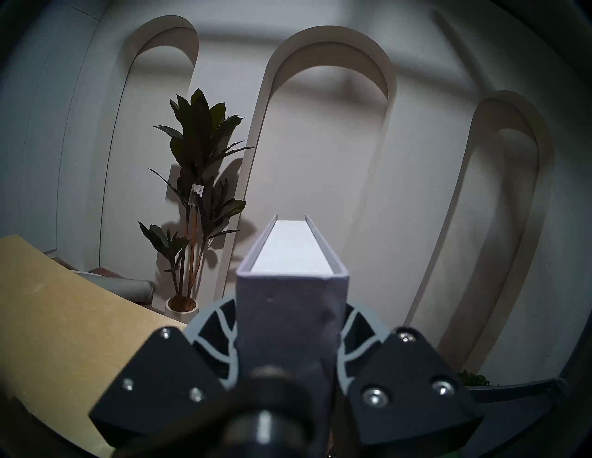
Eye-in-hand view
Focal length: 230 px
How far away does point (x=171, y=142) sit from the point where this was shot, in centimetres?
110.9 cm.
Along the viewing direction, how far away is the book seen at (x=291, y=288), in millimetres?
70 mm.
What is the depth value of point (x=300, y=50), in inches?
55.5 in.
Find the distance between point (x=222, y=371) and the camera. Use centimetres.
7.0 cm.
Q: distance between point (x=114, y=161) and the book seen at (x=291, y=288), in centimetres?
230.8 cm.
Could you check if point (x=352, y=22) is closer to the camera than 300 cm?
Yes.
